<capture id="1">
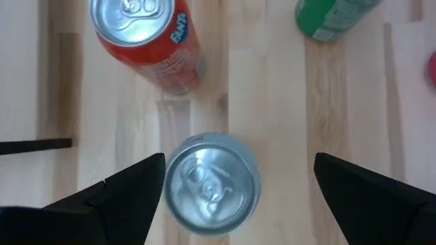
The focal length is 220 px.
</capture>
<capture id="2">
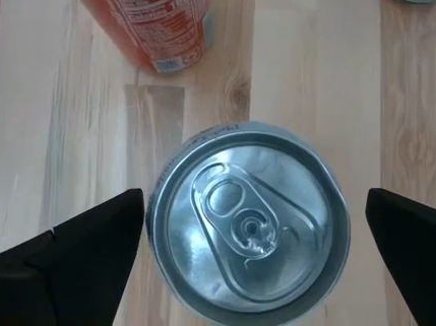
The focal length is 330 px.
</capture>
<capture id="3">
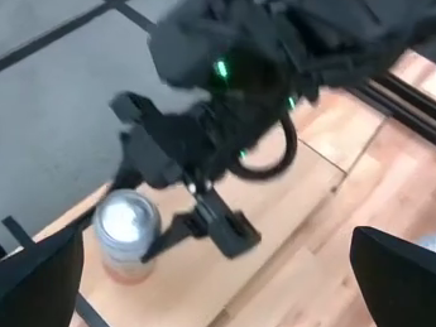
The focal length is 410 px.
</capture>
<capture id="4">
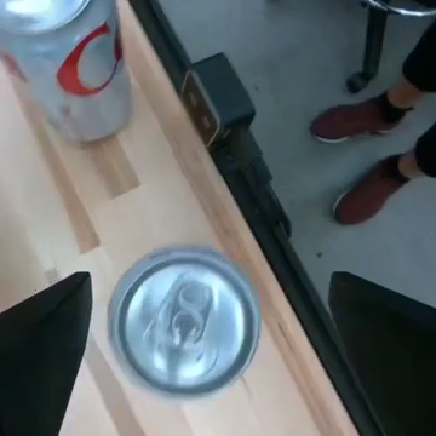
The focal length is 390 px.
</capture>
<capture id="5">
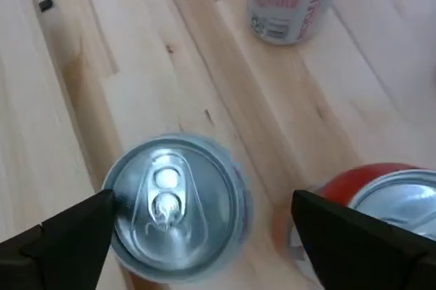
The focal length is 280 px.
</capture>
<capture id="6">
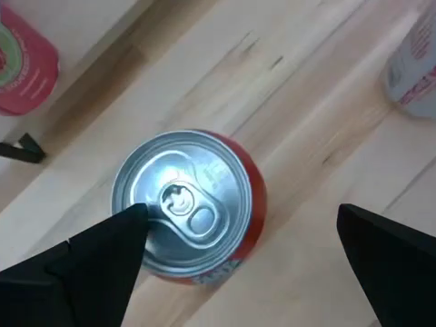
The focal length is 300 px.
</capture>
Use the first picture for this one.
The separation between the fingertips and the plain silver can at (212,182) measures 0.8 inches.
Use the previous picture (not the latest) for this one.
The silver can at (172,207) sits 0.5 inches from the gripper's fingertips.
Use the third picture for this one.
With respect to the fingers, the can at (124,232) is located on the left.
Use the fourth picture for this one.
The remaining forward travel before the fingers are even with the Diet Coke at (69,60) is 4.2 inches.
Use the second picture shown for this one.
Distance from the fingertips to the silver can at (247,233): 0.5 inches.
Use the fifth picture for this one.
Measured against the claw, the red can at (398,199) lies right.
